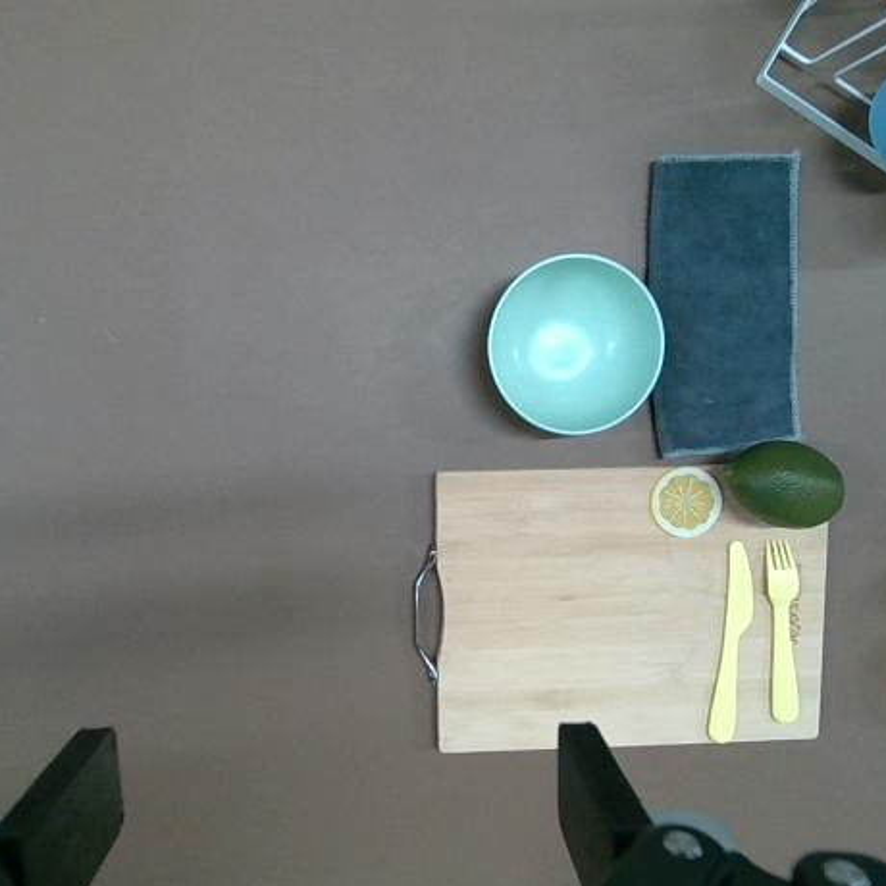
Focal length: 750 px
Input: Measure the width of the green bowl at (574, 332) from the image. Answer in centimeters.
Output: Around 13.3 centimeters
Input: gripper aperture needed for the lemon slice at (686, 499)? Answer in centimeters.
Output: Around 5.8 centimeters
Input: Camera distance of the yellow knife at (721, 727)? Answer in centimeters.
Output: Around 63.0 centimeters
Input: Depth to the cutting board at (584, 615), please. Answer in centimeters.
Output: Around 61.7 centimeters
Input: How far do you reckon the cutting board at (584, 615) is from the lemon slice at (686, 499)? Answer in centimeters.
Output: Around 12.7 centimeters
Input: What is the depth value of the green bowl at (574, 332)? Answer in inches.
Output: Around 23.3 inches
